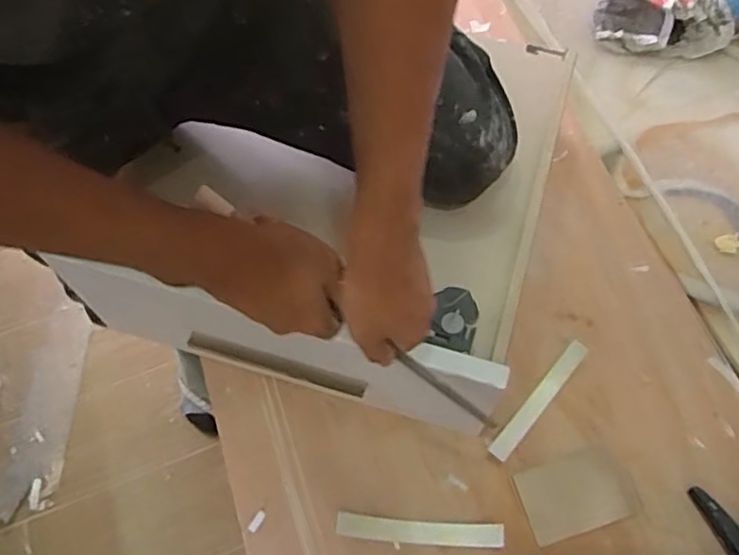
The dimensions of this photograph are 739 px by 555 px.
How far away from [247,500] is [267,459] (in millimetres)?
48

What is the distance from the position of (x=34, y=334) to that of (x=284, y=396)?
0.848 m

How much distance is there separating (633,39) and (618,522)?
0.795m

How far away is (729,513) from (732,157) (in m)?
0.599

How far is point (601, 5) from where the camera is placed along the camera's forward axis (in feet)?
3.454

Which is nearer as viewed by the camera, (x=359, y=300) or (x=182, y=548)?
(x=359, y=300)

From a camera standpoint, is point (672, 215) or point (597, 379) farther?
point (672, 215)

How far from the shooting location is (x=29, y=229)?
33.4 cm

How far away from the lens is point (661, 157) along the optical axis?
956mm

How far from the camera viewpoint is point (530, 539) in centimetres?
63.9

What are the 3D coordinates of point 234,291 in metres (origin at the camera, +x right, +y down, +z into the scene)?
(-0.085, 0.009, 0.404)

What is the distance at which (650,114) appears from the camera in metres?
0.995

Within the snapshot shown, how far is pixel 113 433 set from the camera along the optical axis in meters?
1.247

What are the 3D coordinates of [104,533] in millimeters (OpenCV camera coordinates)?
(-473, 462, 1151)

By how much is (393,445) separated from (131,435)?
0.745 m

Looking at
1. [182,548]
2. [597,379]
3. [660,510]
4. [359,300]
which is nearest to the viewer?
[359,300]

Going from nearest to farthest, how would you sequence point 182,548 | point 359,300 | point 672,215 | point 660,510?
point 359,300, point 660,510, point 672,215, point 182,548

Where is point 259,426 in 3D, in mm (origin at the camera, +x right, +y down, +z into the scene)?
(-125, 171, 719)

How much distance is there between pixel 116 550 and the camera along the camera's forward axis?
1135 millimetres

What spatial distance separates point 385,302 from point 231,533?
0.896 m

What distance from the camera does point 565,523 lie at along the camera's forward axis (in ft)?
2.120

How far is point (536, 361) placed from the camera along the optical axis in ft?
2.380
